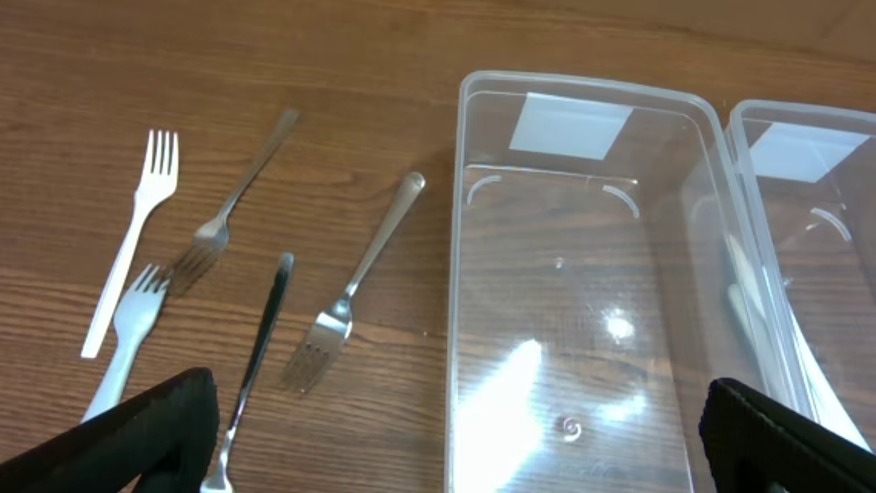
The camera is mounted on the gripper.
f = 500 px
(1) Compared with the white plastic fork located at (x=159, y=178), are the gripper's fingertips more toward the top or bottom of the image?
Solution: bottom
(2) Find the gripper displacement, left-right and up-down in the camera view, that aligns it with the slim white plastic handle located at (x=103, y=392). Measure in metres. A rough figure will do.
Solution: 0.22 metres to the left; 0.16 metres down
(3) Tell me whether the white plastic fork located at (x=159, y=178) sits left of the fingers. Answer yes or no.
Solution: yes
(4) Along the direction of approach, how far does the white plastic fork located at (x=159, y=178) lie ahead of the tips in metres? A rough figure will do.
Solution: approximately 0.28 metres
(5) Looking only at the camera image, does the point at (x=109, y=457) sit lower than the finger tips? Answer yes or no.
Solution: yes
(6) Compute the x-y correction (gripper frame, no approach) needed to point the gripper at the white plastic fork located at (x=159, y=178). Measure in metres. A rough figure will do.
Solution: 0.23 metres to the left; 0.07 metres down
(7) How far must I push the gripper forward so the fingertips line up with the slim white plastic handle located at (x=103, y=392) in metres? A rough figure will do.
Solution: approximately 0.16 metres
